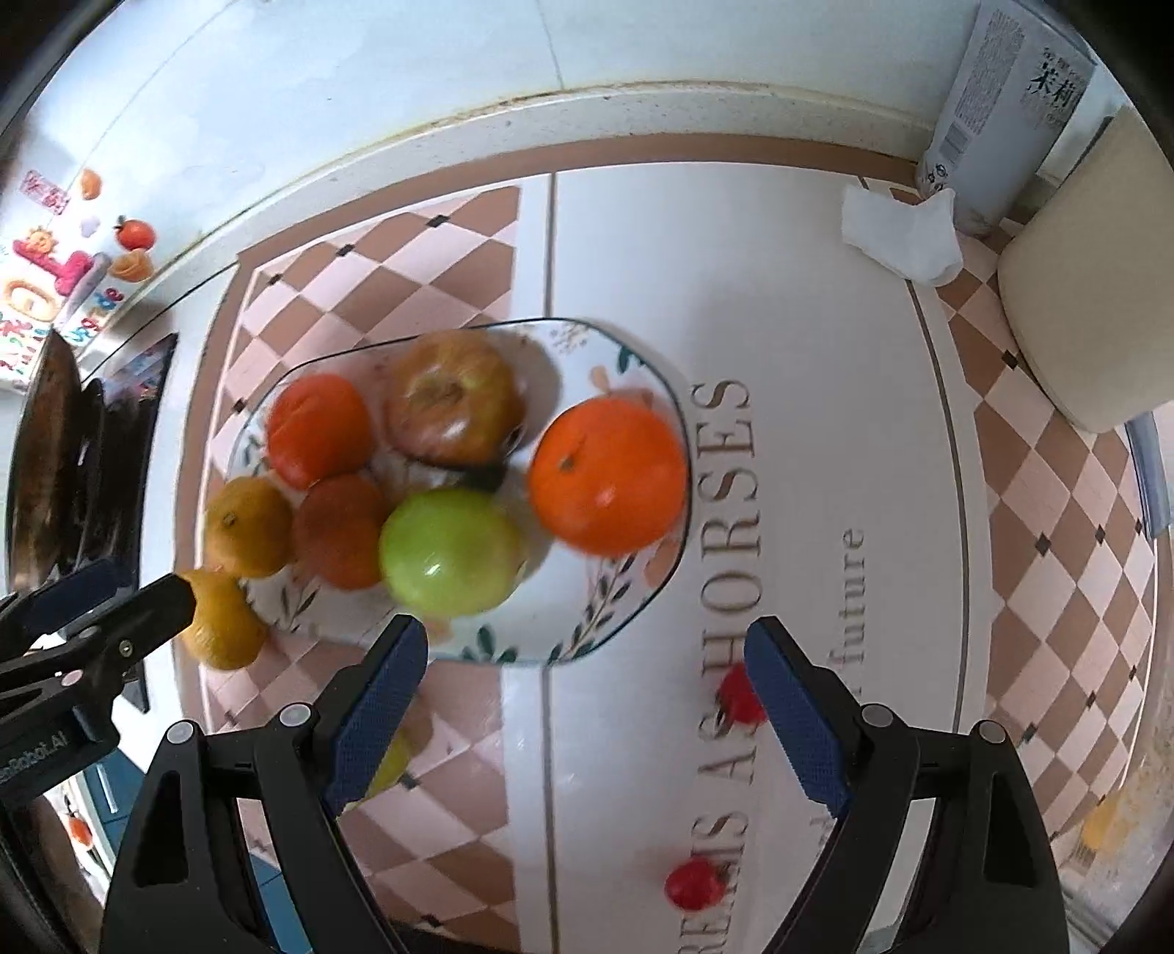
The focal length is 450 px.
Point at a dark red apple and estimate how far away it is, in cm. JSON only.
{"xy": [454, 409], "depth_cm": 16.6}
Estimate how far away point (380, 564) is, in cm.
18.5
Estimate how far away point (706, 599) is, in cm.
19.9
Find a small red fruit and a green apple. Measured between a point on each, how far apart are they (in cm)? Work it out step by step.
Small red fruit: at (739, 704), depth ≈ 16.8 cm
Green apple: at (450, 548), depth ≈ 16.3 cm
Difference in the image plane ≈ 13.4 cm
Depth difference = 16.8 − 16.3 = 0.5 cm
Straight-line distance = √(difference in the image plane² + depth difference²) = √(13.4² + 0.5²) = 13.4 cm
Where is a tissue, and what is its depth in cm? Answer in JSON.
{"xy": [910, 240], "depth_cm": 19.4}
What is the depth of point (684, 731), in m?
0.190
